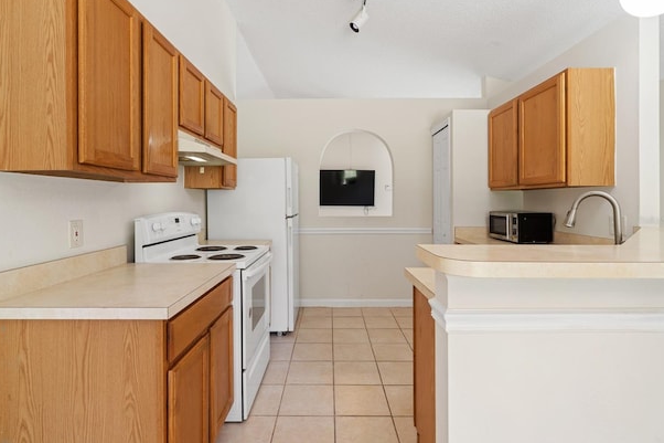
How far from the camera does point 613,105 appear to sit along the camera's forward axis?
2.59 meters

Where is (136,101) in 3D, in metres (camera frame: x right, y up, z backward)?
(-0.79, 0.49, -1.62)

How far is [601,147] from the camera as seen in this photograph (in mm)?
2607

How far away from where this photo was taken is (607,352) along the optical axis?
1.14 m

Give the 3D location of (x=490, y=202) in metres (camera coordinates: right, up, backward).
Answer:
(1.49, 0.18, -3.83)

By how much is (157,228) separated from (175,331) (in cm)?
115

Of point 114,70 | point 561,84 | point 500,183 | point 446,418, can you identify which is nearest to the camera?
point 446,418

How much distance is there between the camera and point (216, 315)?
6.02 ft

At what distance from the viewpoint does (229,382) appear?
6.80 feet

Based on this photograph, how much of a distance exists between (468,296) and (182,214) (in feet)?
7.12

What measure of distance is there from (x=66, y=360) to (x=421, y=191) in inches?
154

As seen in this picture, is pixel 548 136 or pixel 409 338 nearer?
pixel 548 136

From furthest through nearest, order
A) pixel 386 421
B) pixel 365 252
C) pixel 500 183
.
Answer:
pixel 365 252
pixel 500 183
pixel 386 421

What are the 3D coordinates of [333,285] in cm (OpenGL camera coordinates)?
(2, -74, -466)

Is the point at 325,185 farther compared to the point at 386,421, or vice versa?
the point at 325,185

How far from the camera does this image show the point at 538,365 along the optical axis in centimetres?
114

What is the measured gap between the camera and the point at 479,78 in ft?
15.4

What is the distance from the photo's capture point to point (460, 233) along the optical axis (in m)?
3.79

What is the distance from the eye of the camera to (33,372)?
4.04ft

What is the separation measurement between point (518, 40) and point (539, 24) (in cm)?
29

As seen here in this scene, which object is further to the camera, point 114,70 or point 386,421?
point 386,421

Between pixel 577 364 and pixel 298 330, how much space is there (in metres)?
2.95

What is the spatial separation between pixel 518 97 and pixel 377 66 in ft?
6.12
